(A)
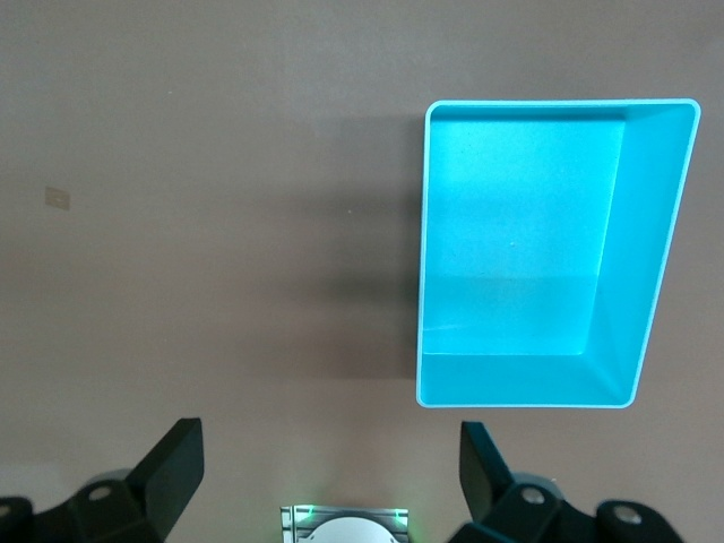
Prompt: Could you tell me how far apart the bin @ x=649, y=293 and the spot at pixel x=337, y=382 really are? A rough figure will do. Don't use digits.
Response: fifteen inches

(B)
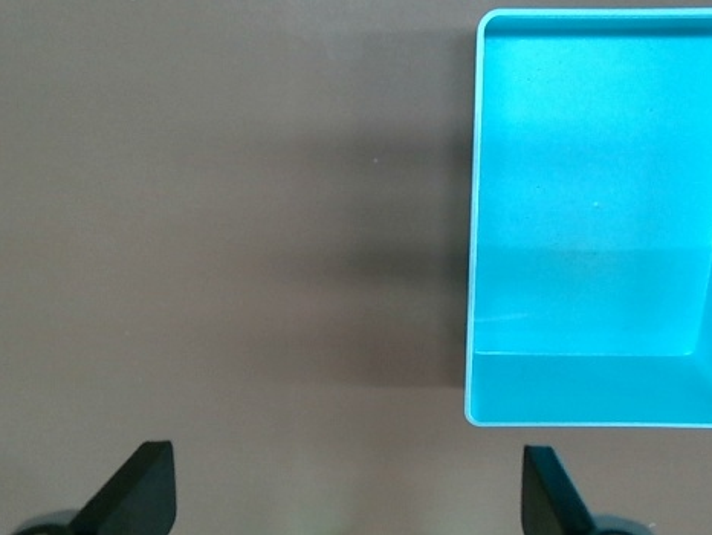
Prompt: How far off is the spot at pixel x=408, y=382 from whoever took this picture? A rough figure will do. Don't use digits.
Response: twenty-three inches

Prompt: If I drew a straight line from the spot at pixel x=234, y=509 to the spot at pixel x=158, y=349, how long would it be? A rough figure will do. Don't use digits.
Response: eight inches

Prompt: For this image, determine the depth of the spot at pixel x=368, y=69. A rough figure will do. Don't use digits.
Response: nineteen inches

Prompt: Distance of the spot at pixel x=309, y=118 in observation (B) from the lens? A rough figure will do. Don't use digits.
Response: twenty inches

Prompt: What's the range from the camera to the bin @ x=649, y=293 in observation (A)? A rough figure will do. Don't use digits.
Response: seventeen inches

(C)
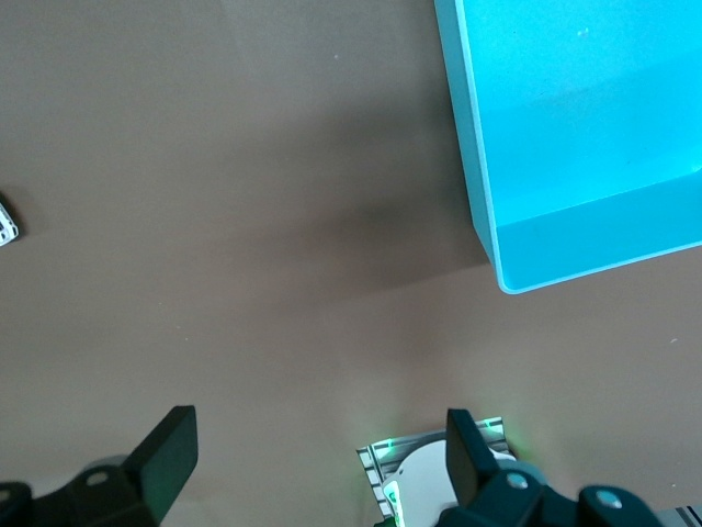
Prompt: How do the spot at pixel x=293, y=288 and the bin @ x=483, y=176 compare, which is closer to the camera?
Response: the bin @ x=483, y=176

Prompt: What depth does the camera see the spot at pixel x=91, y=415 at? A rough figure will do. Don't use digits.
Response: twenty-one inches

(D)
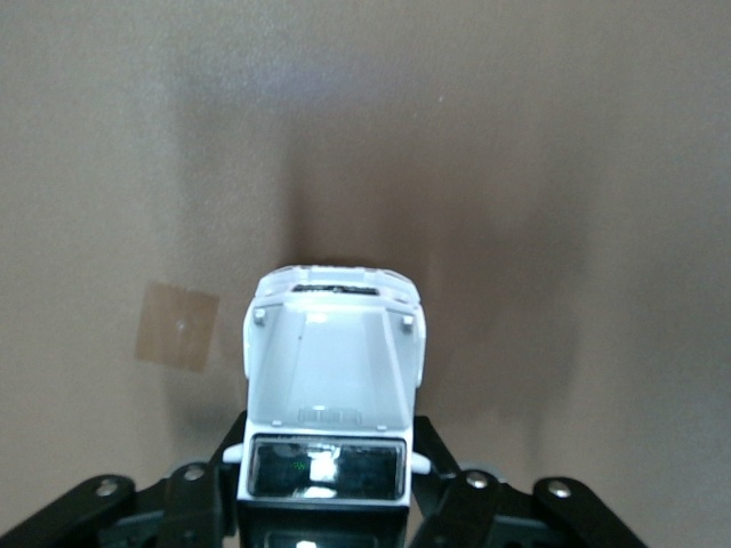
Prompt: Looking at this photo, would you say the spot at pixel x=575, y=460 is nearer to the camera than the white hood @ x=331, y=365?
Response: nope

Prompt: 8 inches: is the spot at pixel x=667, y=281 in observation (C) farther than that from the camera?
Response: yep

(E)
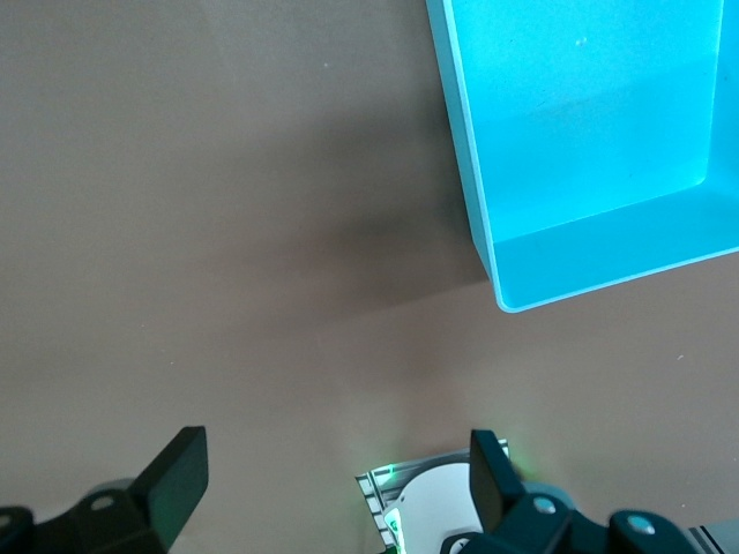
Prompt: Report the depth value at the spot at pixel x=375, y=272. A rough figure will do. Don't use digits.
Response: seventeen inches

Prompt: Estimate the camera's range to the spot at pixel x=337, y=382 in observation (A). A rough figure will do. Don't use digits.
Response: twenty-four inches

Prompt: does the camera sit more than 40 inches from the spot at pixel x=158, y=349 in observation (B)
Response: nope

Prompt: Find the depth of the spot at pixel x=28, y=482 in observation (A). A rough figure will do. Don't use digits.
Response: twenty-six inches

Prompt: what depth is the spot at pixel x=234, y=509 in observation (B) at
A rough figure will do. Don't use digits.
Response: twenty-seven inches

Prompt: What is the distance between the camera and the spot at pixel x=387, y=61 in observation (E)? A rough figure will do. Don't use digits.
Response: fourteen inches

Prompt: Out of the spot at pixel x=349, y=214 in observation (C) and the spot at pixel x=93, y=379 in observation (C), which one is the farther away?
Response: the spot at pixel x=93, y=379 in observation (C)

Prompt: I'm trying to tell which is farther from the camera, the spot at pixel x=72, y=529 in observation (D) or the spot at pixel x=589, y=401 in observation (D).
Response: the spot at pixel x=589, y=401 in observation (D)

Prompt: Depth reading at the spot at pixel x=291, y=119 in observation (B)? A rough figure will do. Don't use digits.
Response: twenty inches

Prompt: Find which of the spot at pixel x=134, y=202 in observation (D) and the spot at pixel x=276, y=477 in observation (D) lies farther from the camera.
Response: the spot at pixel x=134, y=202 in observation (D)

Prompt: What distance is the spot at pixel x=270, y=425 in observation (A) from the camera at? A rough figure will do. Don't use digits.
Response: twenty-five inches

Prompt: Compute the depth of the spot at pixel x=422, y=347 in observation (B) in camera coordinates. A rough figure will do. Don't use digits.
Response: twenty-three inches

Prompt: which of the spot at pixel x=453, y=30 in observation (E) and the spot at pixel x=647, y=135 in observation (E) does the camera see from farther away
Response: the spot at pixel x=647, y=135 in observation (E)

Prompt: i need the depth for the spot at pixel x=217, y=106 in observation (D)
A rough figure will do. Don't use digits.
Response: five inches

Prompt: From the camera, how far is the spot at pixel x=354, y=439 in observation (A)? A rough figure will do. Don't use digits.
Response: twenty-five inches

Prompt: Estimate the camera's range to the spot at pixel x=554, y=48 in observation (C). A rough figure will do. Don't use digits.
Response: fourteen inches

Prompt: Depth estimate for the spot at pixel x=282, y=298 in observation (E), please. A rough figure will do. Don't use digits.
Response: seventeen inches

